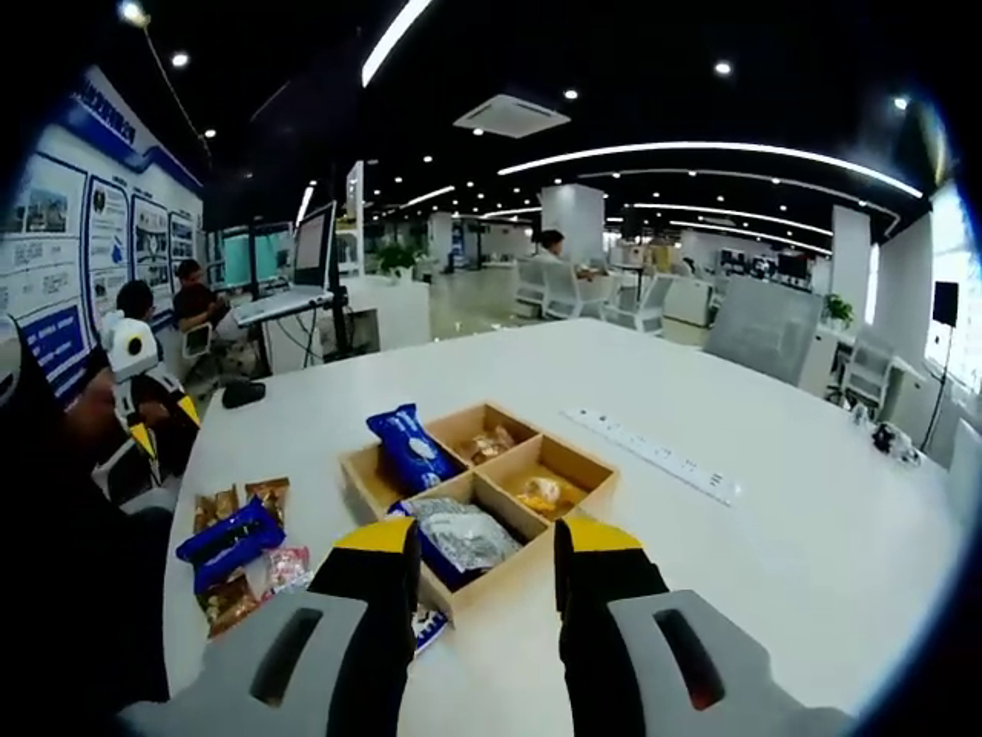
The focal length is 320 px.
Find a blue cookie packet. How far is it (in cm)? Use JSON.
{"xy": [421, 461], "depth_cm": 29.5}
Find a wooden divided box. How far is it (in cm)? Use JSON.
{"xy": [493, 484], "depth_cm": 27.3}
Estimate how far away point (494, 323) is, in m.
3.878
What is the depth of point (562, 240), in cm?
315.7
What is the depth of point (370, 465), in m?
0.323
